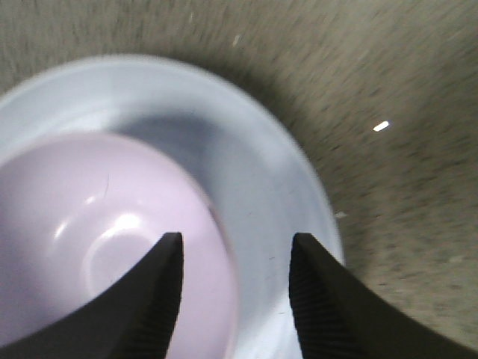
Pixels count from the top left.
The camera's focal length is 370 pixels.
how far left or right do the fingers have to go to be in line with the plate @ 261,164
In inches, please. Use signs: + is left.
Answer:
-0.5
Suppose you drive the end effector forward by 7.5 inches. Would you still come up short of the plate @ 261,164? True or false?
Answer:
False.
